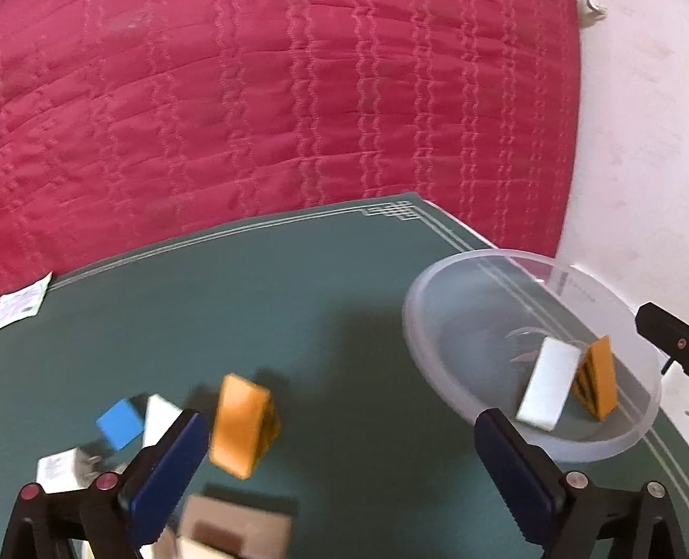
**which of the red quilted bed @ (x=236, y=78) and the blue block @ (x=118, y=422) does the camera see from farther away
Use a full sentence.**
Of the two, the red quilted bed @ (x=236, y=78) and the blue block @ (x=118, y=422), the farther is the red quilted bed.

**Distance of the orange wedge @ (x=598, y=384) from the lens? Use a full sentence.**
The z-distance from the camera to the orange wedge @ (x=598, y=384) is 17.0 centimeters.

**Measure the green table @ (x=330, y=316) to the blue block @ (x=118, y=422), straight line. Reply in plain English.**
Straight-line distance, the green table @ (x=330, y=316) to the blue block @ (x=118, y=422): 19.7 centimeters.

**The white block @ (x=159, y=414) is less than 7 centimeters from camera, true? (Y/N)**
N

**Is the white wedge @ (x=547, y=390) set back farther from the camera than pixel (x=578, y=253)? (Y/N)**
N

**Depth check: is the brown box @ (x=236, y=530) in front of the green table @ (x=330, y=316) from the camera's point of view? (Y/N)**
Y

